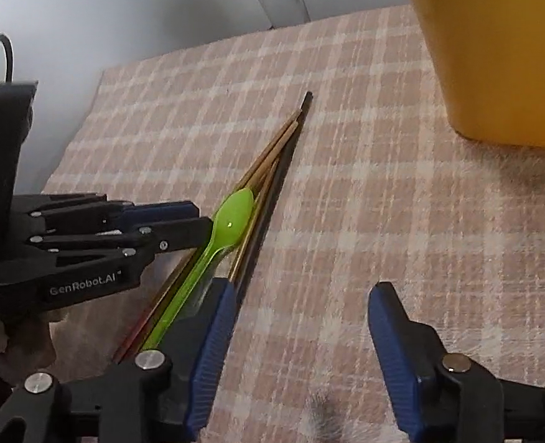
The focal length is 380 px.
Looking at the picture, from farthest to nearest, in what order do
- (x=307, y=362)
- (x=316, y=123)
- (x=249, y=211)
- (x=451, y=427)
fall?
(x=316, y=123)
(x=249, y=211)
(x=307, y=362)
(x=451, y=427)

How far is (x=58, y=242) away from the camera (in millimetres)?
154

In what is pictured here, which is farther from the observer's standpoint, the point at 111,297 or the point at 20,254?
the point at 111,297

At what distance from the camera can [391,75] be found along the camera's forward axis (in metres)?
0.26

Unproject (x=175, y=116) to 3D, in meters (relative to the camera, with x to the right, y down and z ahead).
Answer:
(-0.095, -0.100, 0.356)

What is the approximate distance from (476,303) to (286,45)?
284mm

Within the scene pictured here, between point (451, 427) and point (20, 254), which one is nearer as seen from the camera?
point (451, 427)

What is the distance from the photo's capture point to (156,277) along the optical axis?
0.855ft

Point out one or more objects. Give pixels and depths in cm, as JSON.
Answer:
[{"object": "green spoon", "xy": [229, 219], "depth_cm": 22.8}, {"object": "yellow container", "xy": [534, 35], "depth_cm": 11.6}]

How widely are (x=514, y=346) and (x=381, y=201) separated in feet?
0.36

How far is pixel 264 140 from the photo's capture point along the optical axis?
0.28 meters

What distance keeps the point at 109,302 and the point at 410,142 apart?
24.2 cm

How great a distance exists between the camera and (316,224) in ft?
0.74

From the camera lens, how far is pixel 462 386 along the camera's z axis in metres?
0.07

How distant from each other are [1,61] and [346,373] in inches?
20.16

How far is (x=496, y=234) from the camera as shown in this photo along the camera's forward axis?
0.17 metres

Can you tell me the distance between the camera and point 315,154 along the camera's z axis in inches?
10.01

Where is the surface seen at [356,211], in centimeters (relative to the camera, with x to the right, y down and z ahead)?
(4.9, -0.6, 21.9)
